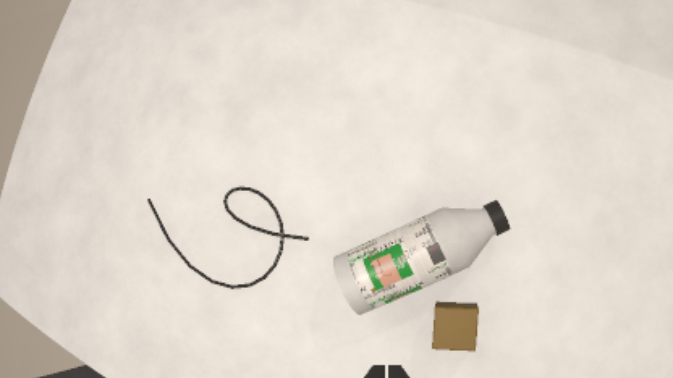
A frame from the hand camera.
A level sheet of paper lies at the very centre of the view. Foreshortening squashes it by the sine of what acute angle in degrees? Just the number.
75
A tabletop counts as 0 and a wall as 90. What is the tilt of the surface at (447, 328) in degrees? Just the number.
0
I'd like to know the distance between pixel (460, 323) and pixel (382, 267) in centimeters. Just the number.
9
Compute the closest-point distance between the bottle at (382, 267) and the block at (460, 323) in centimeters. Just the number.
2
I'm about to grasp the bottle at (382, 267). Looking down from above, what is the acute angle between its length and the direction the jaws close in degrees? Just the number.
24
